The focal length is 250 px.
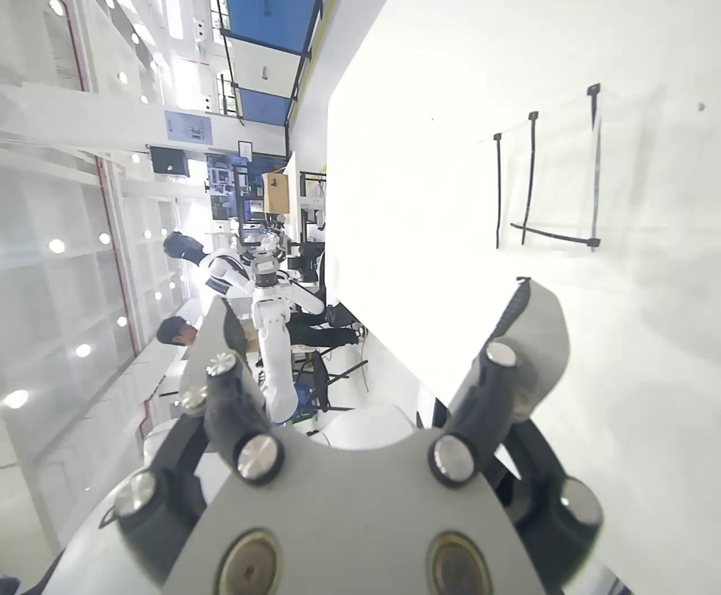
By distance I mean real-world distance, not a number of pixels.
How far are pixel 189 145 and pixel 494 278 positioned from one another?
4512mm

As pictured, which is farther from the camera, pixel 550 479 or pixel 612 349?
pixel 612 349

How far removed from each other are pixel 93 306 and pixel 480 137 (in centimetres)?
531.2

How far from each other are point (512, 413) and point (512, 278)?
195mm

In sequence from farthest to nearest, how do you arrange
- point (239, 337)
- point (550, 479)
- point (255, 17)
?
1. point (255, 17)
2. point (239, 337)
3. point (550, 479)

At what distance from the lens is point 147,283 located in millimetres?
4439

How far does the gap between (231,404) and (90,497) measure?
5044 millimetres

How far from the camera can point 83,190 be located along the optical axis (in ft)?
11.246

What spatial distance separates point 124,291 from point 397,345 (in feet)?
18.105

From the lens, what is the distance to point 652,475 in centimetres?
15.2

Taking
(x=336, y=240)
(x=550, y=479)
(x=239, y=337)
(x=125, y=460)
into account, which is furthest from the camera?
(x=125, y=460)

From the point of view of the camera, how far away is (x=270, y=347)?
0.750 metres

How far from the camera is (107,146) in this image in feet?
10.098

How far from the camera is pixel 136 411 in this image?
12.394 feet

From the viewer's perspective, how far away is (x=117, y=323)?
3.952 meters

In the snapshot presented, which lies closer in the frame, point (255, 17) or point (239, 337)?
point (239, 337)

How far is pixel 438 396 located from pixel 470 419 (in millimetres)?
323

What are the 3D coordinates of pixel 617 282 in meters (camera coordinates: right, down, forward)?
(0.157, 0.002, 0.165)

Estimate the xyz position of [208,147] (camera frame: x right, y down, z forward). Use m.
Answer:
(-2.359, -1.828, 3.481)

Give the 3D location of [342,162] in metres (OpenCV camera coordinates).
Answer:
(-0.097, -0.315, 0.674)

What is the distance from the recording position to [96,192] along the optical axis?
362.7 centimetres

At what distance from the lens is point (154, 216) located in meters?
4.404

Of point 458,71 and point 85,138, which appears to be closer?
point 458,71
